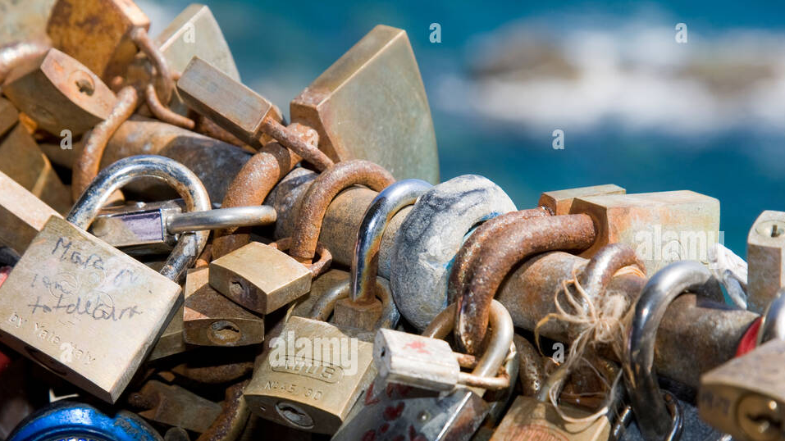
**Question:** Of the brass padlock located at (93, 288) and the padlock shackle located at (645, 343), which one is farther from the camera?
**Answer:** The brass padlock

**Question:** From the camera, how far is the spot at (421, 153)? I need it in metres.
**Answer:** About 0.531 metres

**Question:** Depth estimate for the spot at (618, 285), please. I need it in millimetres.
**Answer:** About 373 millimetres

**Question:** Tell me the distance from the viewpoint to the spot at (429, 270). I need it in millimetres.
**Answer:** About 397 millimetres

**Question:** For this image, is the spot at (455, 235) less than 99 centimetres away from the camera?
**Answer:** Yes

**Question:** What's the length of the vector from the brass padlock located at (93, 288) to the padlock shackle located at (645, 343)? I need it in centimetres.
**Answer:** About 15.0 centimetres

